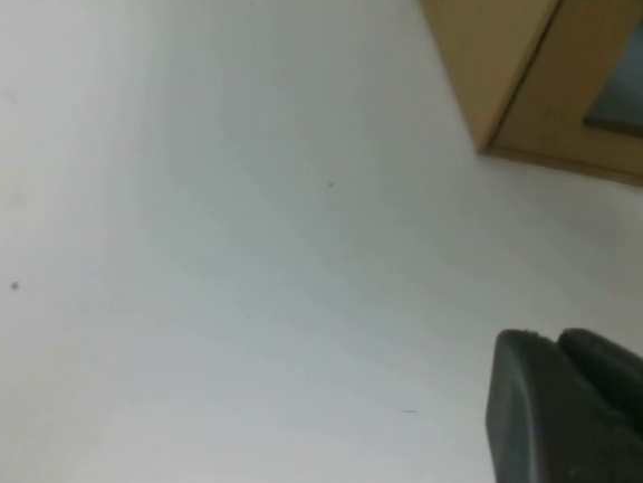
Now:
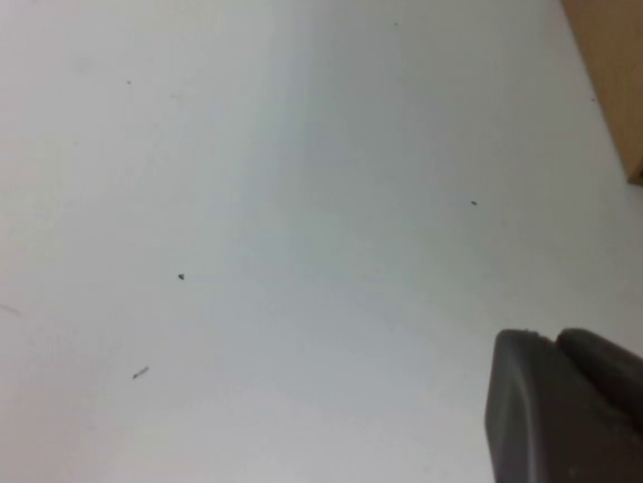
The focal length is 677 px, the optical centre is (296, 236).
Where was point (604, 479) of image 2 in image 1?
on the gripper
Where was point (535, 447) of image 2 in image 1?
on the gripper
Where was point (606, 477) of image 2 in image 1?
on the gripper
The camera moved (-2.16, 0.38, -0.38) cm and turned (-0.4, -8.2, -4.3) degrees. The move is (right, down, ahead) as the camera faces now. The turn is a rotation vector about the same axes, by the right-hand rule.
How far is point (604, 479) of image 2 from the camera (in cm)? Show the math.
Match in image 1: it moves with the camera, so can't triangulate
Estimated depth ≈ 7.4 cm
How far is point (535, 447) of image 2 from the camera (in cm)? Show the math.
Match in image 1: it moves with the camera, so can't triangulate
Estimated depth ≈ 8.2 cm
